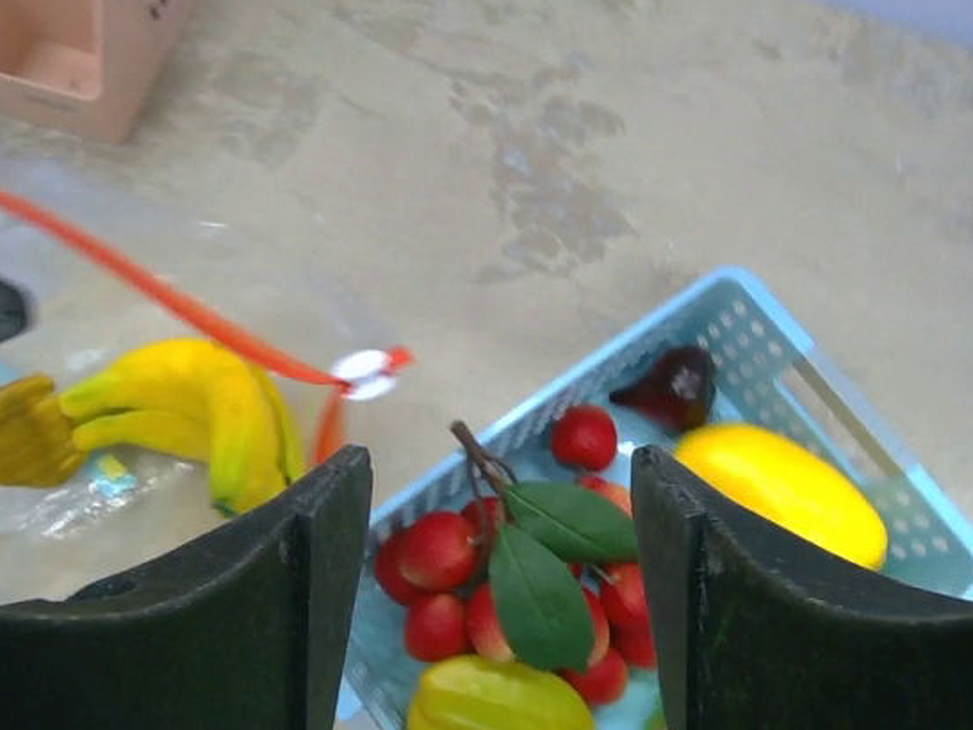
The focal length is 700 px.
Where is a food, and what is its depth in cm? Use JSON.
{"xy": [747, 462], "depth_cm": 38.0}
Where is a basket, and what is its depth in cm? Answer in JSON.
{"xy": [777, 385], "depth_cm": 39.8}
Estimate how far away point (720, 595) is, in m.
0.088
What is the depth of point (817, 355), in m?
0.370
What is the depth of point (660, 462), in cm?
13.1
